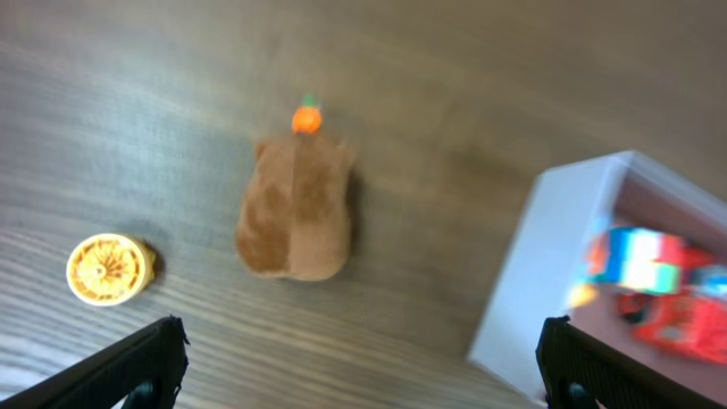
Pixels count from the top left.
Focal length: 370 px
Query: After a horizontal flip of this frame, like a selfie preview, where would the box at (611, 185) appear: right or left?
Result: Left.
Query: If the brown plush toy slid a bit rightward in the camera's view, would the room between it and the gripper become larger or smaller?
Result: Smaller.
